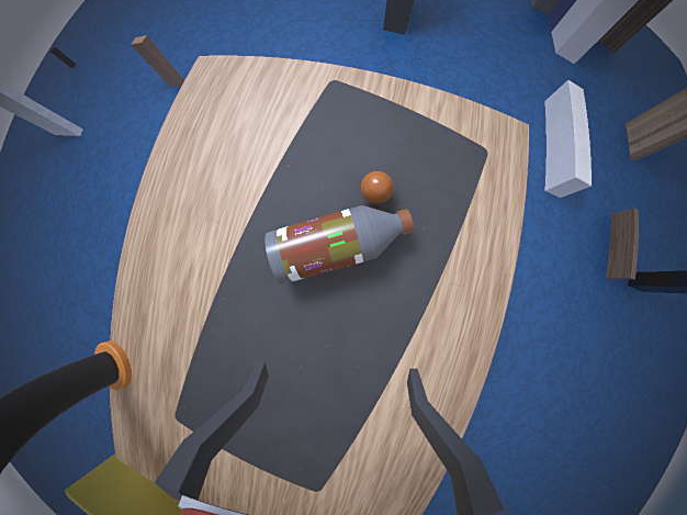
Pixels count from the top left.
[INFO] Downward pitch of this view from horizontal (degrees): 87
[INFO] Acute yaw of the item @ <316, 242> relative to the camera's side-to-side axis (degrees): 16
